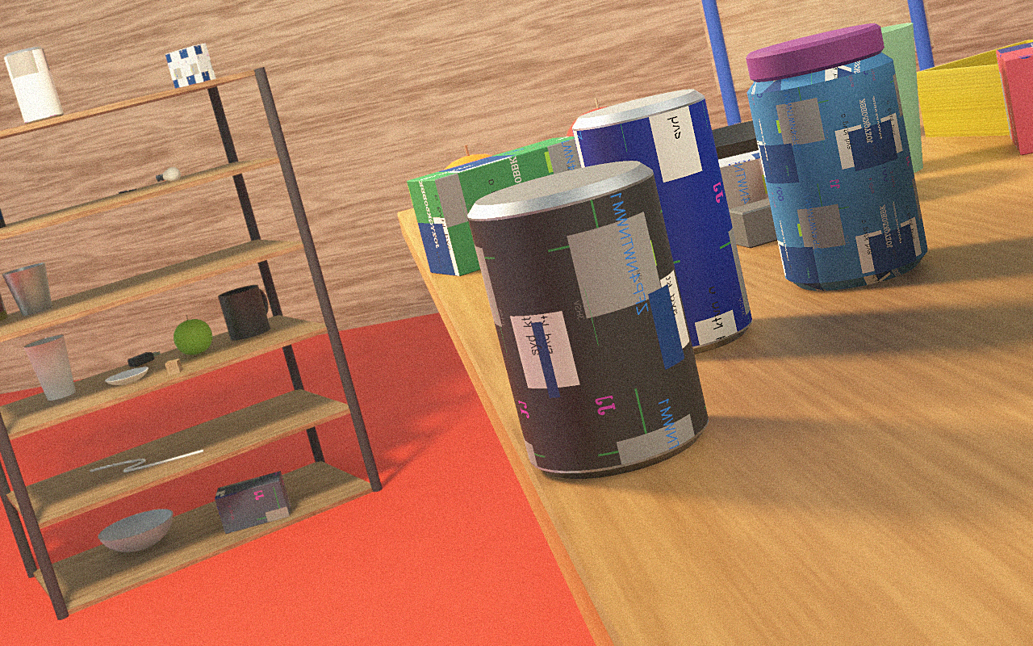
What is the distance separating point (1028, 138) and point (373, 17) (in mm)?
3256

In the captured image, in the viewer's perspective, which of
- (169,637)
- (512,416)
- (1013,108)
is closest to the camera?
(512,416)

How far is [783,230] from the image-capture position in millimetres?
722

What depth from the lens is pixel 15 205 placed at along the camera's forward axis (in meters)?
4.517

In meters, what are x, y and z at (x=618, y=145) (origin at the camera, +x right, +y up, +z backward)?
(0.048, 0.083, -0.636)

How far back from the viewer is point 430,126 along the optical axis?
4064mm

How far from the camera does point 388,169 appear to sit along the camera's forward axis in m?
4.136

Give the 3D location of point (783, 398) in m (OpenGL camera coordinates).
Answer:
(0.110, -0.031, -0.558)

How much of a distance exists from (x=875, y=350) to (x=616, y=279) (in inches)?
6.08

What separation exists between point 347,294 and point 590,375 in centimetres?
382.3

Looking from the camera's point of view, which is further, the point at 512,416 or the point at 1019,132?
the point at 1019,132

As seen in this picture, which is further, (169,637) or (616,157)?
(169,637)

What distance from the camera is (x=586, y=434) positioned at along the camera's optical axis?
0.510 m

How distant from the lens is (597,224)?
49.3 centimetres

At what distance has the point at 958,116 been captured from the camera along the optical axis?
1.110 metres

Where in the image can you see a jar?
(836,159)

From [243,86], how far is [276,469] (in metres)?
1.674

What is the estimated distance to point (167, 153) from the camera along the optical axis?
431.7 centimetres
